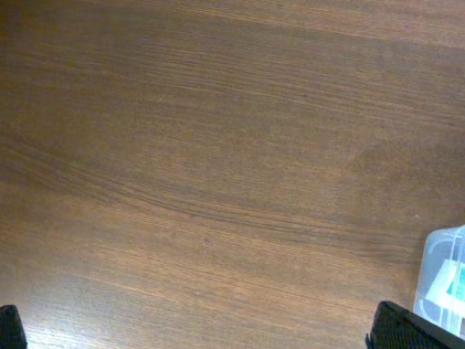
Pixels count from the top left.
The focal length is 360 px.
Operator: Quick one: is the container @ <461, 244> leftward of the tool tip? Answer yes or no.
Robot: No
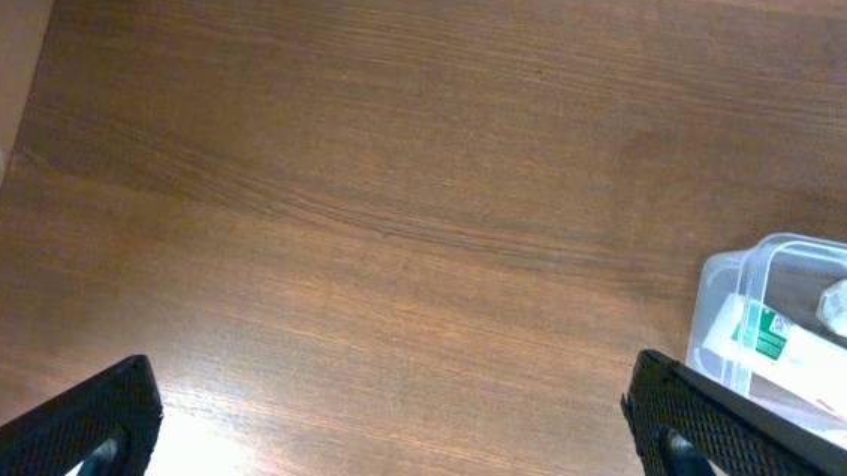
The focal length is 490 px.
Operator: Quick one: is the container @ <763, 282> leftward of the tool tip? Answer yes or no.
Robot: No
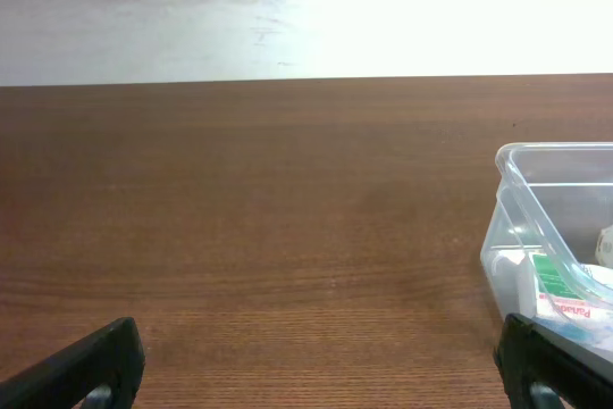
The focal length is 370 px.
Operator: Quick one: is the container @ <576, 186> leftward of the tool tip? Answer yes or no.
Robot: No
